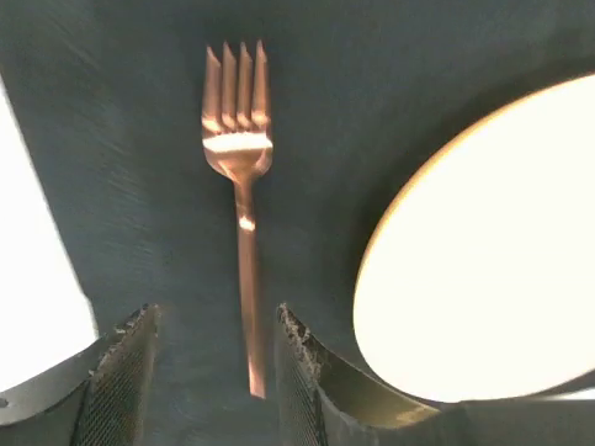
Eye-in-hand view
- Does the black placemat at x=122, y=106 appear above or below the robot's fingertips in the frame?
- Above.
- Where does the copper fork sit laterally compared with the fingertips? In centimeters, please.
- 0.9 centimetres right.
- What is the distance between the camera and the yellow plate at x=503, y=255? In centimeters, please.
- 26.6 centimetres.
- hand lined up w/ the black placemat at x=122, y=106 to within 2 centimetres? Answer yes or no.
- No.
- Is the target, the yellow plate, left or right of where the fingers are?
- Right.
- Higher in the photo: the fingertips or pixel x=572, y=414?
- The fingertips.
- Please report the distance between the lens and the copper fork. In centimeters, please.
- 23.0 centimetres.
